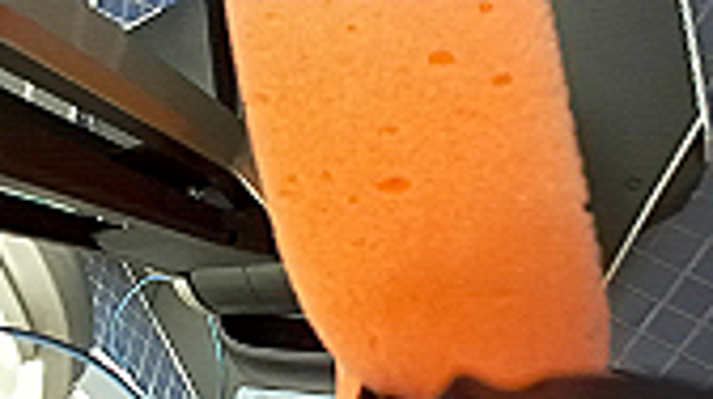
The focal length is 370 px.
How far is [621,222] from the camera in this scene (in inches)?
10.67

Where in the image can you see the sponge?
(426, 193)

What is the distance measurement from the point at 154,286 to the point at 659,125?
0.530 m

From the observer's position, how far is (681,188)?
10.56 inches

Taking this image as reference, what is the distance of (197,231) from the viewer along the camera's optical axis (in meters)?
0.190

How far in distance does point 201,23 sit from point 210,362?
15.79 inches

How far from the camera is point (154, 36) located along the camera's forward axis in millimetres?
463

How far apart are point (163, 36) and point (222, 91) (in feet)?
0.376

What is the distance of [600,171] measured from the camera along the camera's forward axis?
0.273m

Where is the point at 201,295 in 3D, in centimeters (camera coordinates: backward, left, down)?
(-31.7, 12.4, 7.9)

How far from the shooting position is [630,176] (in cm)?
26.7

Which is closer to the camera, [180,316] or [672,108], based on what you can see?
[672,108]

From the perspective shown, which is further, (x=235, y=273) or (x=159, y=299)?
(x=159, y=299)

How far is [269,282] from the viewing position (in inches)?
11.27

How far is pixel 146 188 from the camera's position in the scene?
0.551 ft

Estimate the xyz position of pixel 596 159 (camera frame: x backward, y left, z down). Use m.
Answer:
(-0.274, -0.186, -0.032)

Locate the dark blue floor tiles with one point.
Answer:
(681, 286)

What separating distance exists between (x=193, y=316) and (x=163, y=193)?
31.9 cm

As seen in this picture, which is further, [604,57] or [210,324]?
[210,324]
